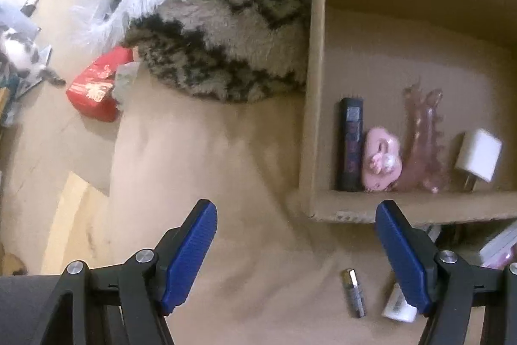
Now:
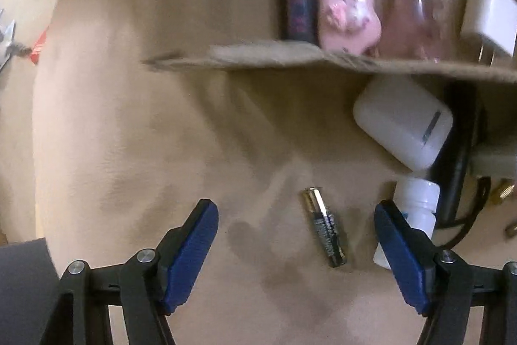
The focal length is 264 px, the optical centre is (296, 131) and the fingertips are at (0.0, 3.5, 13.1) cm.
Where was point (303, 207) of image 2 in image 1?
[342, 281]
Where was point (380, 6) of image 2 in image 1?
[402, 152]
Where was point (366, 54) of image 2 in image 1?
[390, 186]
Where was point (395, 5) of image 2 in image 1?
[412, 151]
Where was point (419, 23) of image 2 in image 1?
[426, 164]
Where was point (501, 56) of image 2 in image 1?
[482, 181]
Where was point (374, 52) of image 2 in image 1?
[394, 183]
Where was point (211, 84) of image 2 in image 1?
[291, 199]
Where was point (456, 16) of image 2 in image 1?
[453, 154]
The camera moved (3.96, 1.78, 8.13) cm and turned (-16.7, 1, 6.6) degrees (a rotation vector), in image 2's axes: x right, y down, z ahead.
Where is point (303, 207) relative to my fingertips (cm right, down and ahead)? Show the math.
Match in image 1: (342, 281)
Lens distortion: too large to triangulate
Depth ≈ 13.0 cm
Right of the camera = (x - centre x) * depth / focal length = (303 - 296) * 13.0 / 264 = 0.3 cm
Down from the camera = (y - centre y) * depth / focal length = (207 - 131) * 13.0 / 264 = 3.7 cm
From the fingertips = (right, down, depth) - fingertips = (0.3, 3.7, 13.0) - (0.0, 3.5, 13.1) = (0.3, 0.2, -0.1) cm
Between the fingers? yes
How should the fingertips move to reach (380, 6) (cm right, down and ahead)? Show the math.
Match in image 1: (402, 152)
Lens distortion: too large to triangulate
Depth ≈ 13.9 cm
Right of the camera ≈ 5.0 cm
Down from the camera ≈ -7.5 cm
From the fingertips = (right, down, depth) - fingertips = (5.0, -7.5, 13.9) - (0.0, 3.5, 13.1) = (5.0, -11.0, 0.8) cm
Between the fingers? no
